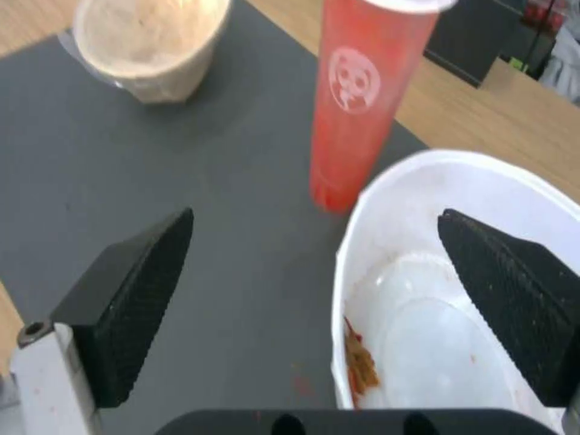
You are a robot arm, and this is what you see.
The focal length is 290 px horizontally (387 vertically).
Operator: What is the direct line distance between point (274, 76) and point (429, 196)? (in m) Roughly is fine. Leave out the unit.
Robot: 0.24
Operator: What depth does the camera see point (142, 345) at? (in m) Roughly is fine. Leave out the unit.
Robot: 0.08
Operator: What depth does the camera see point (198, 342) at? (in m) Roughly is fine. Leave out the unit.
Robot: 0.24
